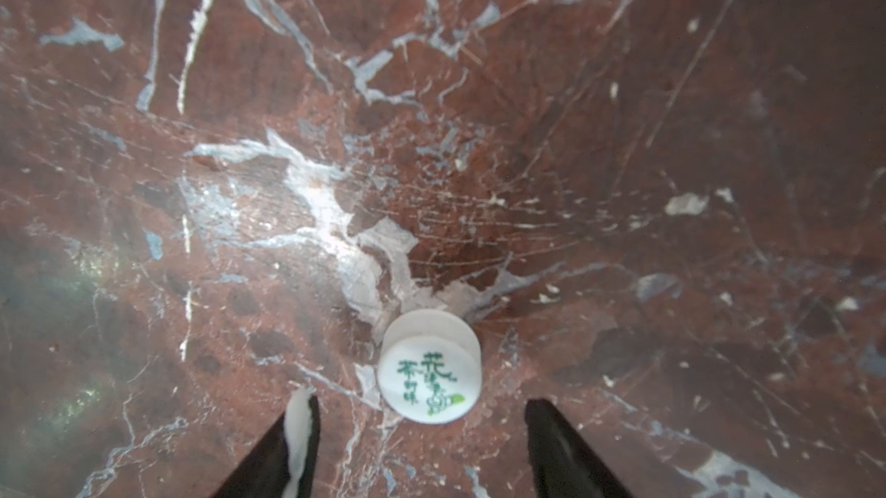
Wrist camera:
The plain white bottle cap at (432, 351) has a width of 2.8 centimetres.
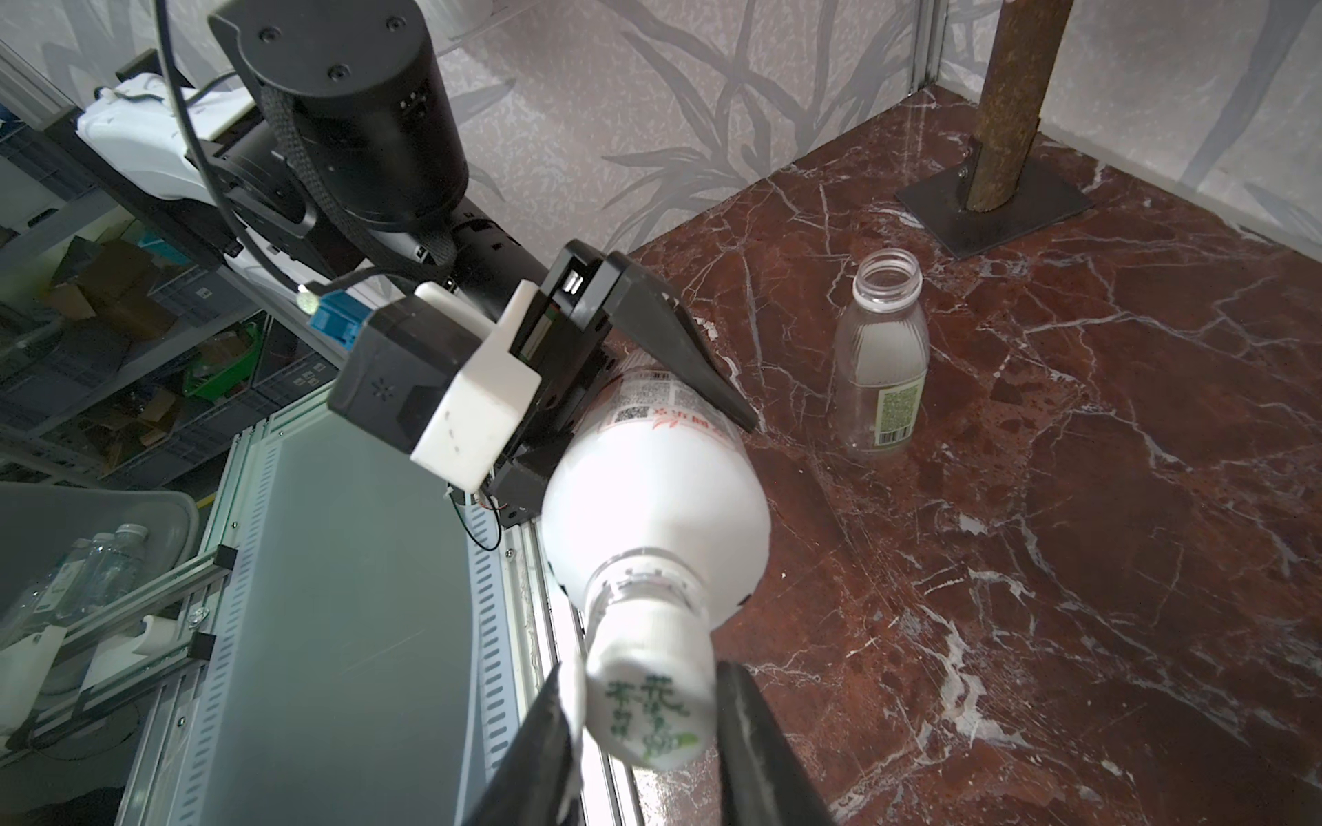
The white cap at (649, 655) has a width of 2.3 centimetres.
